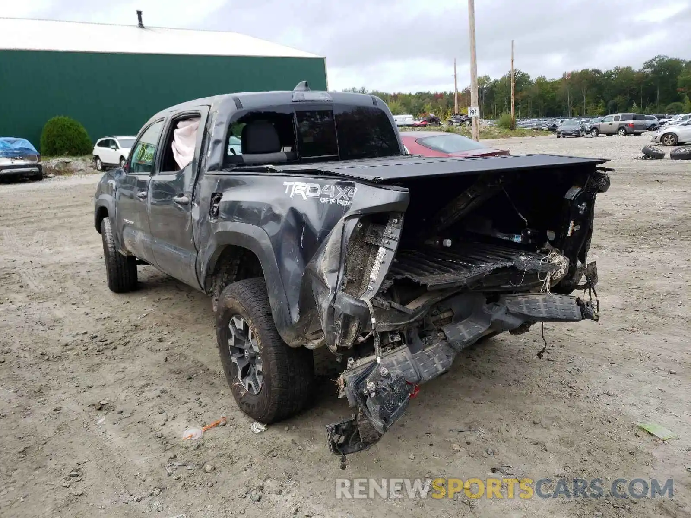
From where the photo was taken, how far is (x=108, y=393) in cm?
393

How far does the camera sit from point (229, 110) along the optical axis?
157 inches

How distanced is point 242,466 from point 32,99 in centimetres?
3055

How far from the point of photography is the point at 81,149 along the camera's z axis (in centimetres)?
2619

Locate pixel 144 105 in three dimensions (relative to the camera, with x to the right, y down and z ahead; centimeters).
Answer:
(-1147, -875, 3072)

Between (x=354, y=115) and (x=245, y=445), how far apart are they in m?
2.85

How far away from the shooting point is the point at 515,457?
301 centimetres

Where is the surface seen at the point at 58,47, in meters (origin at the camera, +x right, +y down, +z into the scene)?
(-15.09, -11.13, 28.28)

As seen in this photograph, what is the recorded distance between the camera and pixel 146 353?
4617 millimetres

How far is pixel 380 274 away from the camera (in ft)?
8.41

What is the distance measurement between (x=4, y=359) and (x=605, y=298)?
5571mm

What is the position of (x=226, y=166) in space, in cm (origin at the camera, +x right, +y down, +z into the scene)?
(-86, -67, 388)

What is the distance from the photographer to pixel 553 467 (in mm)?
2916

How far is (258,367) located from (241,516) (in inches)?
37.4

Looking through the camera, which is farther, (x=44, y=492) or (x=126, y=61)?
(x=126, y=61)

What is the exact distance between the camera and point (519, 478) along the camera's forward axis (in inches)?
112

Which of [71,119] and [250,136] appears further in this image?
[71,119]

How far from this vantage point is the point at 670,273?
19.7 ft

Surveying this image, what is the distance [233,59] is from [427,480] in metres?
33.6

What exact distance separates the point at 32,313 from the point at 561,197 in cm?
526

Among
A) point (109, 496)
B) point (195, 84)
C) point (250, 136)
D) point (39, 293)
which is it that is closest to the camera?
point (109, 496)

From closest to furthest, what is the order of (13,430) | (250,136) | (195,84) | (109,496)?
(109,496) → (13,430) → (250,136) → (195,84)

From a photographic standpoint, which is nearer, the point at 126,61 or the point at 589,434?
the point at 589,434
